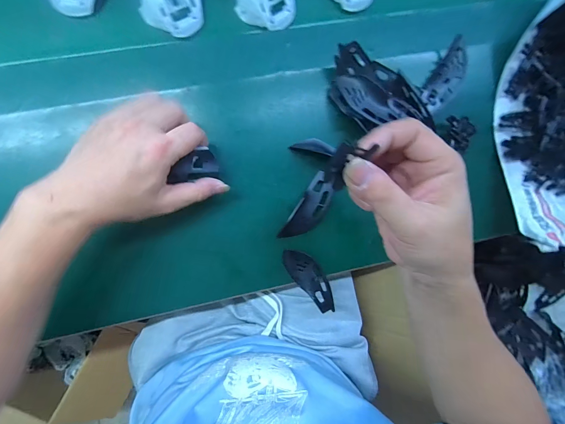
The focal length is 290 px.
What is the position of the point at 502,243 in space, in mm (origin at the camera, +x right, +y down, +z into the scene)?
(373, 53, 490)

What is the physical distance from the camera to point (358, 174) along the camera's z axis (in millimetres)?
187

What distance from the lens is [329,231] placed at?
14.07 inches

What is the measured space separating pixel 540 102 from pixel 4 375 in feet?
2.117

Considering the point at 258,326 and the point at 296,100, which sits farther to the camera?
the point at 258,326

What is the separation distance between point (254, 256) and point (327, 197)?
0.113m

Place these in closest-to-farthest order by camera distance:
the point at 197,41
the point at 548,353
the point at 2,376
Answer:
the point at 2,376, the point at 197,41, the point at 548,353

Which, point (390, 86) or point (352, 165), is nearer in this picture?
point (352, 165)

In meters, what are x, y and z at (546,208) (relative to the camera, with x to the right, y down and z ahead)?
(0.343, -0.005, 0.376)

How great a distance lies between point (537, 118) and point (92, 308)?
59.4 centimetres

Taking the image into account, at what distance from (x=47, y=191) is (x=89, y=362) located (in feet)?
2.565

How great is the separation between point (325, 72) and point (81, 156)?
0.878 ft

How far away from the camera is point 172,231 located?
33.5cm

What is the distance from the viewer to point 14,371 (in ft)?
0.861

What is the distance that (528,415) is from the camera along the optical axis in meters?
0.258

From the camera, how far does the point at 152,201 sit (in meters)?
0.263

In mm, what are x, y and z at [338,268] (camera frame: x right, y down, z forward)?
(72, 73, 372)

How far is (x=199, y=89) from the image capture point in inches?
13.04

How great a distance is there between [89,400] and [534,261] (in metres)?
1.087

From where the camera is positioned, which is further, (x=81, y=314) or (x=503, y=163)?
(x=503, y=163)

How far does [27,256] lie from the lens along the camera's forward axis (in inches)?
8.77

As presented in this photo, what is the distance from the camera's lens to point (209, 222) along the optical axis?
0.344 m

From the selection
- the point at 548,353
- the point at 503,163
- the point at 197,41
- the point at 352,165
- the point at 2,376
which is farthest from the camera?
the point at 548,353
